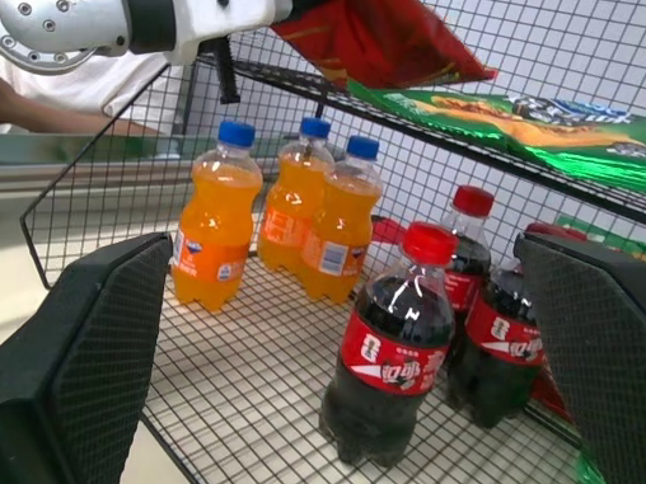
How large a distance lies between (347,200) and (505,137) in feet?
0.80

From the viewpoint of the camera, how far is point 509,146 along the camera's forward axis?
25.3cm

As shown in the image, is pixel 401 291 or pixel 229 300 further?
pixel 229 300

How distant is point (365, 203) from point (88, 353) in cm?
43.9

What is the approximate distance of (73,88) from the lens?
3.106 feet

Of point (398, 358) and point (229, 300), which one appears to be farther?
point (229, 300)

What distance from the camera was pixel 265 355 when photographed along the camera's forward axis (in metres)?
0.41

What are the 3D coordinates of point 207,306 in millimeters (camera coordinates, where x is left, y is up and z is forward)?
(103, -58, 443)

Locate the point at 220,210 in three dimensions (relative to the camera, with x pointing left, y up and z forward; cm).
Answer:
(8.6, 2.6, 41.5)

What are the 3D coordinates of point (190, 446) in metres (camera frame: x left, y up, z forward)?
(0.081, -0.125, 0.305)

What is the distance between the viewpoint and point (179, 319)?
42.1cm

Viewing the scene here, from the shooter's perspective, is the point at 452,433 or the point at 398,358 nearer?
the point at 398,358

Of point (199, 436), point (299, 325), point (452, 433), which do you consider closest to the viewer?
point (199, 436)

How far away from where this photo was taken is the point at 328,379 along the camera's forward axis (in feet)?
1.33

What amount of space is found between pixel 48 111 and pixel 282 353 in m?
0.72

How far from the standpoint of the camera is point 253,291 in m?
0.49

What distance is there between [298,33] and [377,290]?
16.4cm

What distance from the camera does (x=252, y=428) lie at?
334mm

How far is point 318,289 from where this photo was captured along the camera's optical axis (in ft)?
1.69

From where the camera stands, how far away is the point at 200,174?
0.41 meters

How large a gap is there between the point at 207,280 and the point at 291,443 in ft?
0.53

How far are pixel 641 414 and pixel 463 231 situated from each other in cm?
37.1

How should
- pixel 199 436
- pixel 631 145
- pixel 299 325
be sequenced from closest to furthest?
pixel 631 145, pixel 199 436, pixel 299 325
